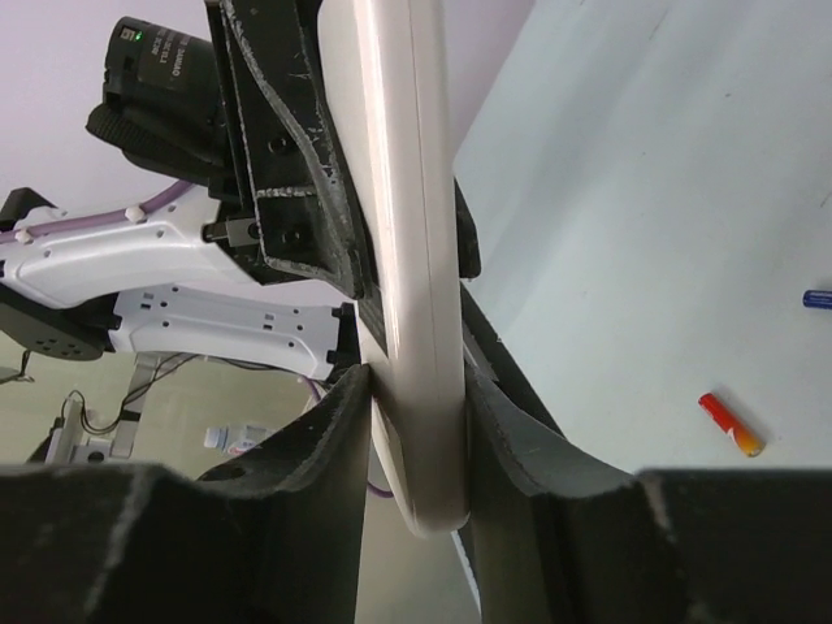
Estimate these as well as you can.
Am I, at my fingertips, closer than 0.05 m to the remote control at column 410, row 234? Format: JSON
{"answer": false}
